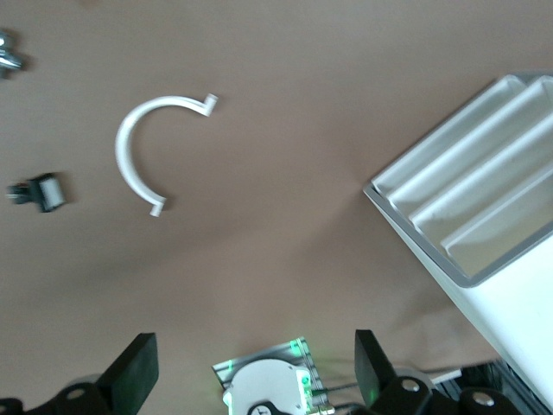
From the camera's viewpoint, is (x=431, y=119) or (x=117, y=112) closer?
(x=117, y=112)

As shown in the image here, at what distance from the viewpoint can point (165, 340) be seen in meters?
0.625

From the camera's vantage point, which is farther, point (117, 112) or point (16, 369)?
point (16, 369)

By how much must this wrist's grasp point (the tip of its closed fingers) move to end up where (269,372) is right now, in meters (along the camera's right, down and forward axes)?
(-0.009, 0.254, 0.491)

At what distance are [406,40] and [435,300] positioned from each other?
48.2cm

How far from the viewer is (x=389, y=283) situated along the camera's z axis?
63.4cm

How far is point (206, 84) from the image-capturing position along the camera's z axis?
1.513 feet

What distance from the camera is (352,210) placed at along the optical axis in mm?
565

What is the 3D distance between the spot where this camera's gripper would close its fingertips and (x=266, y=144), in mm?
376

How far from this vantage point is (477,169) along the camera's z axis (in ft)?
1.283

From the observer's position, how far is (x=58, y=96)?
44.5cm

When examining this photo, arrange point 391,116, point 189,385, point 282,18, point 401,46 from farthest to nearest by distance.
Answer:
point 189,385
point 391,116
point 401,46
point 282,18

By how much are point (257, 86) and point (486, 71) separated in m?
0.343

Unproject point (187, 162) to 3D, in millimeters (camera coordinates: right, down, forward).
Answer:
(-136, -72, 501)

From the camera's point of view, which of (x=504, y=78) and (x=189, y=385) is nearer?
(x=504, y=78)

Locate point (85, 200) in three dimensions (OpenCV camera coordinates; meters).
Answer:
(-0.293, -0.017, 0.504)

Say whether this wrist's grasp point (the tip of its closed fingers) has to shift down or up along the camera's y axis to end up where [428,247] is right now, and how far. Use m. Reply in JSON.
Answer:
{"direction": "up", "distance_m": 0.023}

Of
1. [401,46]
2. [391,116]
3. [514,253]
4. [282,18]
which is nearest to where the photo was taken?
[514,253]

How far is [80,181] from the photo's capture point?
1.614 ft

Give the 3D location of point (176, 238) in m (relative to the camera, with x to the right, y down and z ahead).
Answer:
(-0.167, 0.044, 0.546)

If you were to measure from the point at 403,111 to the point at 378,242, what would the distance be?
225 millimetres

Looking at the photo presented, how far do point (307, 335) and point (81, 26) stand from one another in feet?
2.022

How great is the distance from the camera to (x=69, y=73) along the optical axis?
0.436 meters

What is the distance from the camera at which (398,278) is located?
2.078 feet

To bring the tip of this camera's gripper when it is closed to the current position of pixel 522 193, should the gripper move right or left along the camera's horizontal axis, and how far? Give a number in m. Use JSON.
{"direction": "right", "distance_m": 0.253}

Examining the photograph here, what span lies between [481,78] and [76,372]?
2.846 ft

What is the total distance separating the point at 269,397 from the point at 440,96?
591mm
